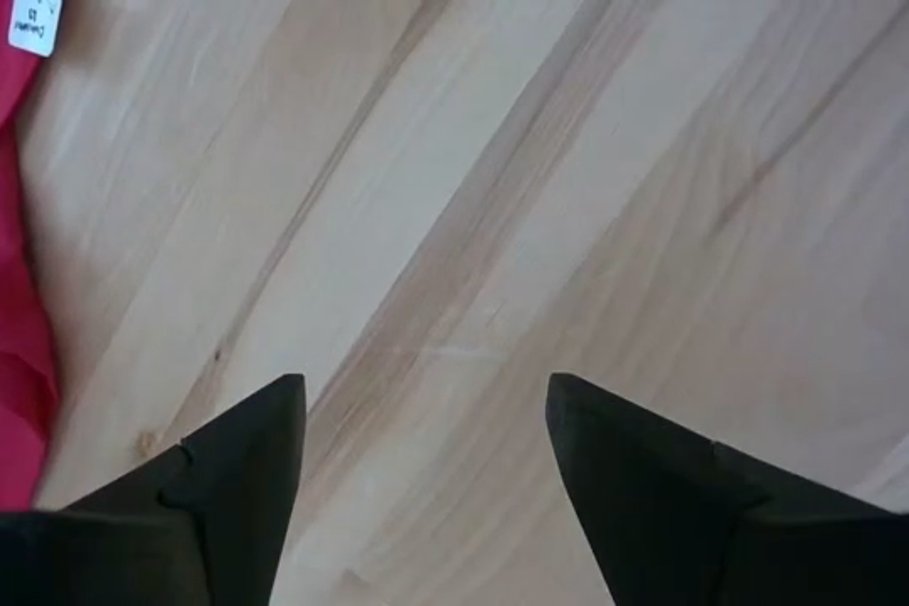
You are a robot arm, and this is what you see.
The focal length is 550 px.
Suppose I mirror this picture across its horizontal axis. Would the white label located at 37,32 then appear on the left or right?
Left.
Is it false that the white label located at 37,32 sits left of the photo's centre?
No.
